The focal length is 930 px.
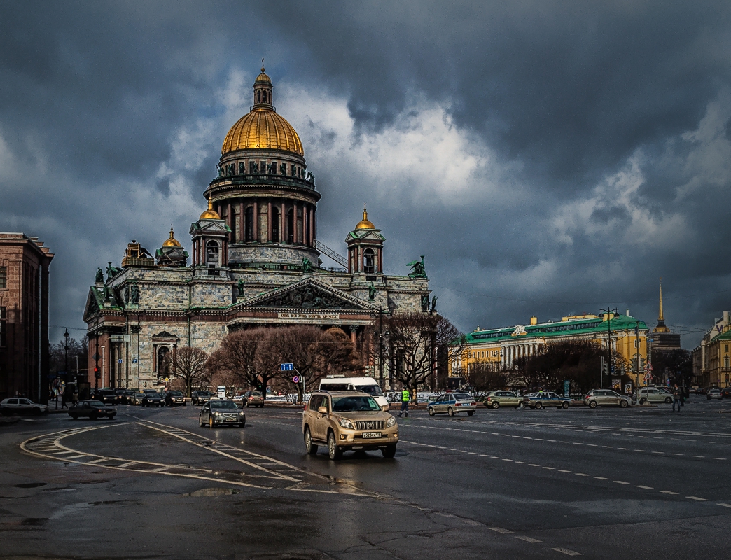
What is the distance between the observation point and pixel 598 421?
152ft

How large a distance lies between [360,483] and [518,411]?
45834 millimetres

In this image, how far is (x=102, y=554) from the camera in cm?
1127

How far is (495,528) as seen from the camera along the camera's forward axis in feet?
42.7

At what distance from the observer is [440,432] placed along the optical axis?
36.1 m

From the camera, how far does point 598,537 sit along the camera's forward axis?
1233cm

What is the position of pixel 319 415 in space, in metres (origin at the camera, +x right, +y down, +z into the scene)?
(-1.27, 3.76, 25.83)

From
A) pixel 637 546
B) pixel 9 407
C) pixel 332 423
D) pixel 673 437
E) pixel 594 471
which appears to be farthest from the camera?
pixel 9 407

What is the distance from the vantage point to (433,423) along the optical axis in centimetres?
4466

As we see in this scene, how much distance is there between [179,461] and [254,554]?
13514 millimetres

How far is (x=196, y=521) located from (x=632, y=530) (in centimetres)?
623

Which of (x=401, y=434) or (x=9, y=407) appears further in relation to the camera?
(x=9, y=407)

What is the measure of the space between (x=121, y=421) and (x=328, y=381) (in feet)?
40.1

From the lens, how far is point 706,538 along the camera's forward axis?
481 inches

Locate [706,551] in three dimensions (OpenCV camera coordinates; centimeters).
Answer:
(416, 331, 1134)

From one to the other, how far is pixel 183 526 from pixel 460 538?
4.00 meters

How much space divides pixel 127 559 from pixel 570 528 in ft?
19.8

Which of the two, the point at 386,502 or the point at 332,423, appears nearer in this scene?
the point at 386,502

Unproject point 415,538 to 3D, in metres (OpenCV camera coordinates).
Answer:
(0.66, 3.41, 12.27)

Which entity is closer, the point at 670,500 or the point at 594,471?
the point at 670,500

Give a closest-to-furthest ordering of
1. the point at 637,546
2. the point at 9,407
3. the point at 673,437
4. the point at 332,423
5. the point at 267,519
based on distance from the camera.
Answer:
1. the point at 637,546
2. the point at 267,519
3. the point at 332,423
4. the point at 673,437
5. the point at 9,407

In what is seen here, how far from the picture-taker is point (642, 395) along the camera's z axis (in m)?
77.4

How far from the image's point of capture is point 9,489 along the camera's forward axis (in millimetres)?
18312
